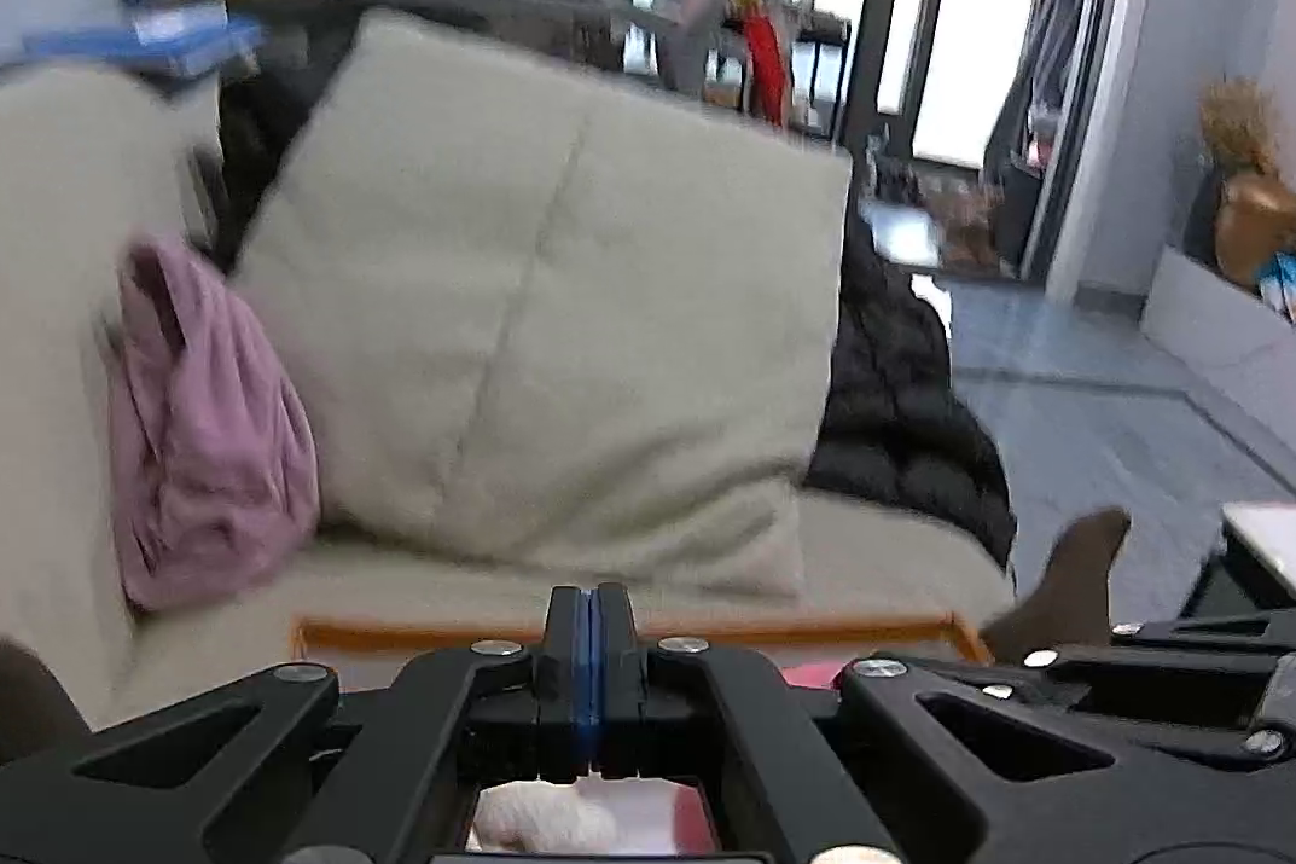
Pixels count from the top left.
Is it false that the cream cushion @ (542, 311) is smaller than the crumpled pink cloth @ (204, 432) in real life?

yes

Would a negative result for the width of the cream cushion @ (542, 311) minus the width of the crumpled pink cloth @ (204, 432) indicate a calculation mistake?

yes

